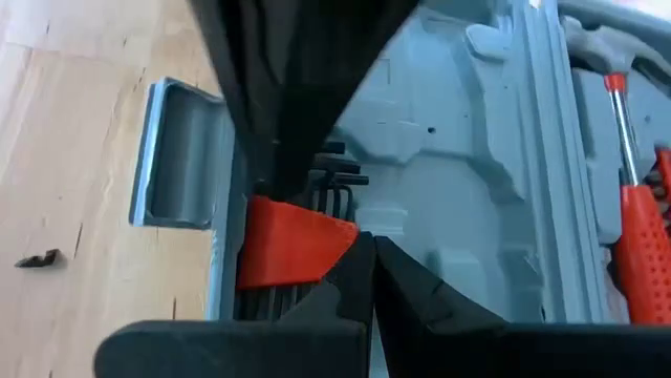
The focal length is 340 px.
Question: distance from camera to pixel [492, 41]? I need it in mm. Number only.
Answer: 135

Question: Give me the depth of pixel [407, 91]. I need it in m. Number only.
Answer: 0.13

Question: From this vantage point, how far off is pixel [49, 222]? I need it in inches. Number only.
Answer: 3

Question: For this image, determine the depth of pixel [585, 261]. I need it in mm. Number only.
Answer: 116

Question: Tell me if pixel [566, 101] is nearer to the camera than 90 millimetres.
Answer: No

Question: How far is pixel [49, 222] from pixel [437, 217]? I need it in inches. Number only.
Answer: 5

